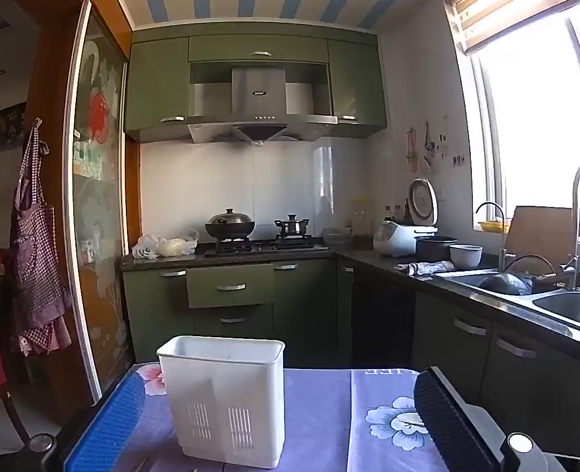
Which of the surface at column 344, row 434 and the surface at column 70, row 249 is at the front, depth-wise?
The surface at column 344, row 434
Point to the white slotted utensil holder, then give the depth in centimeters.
column 227, row 400, 32.8 centimeters
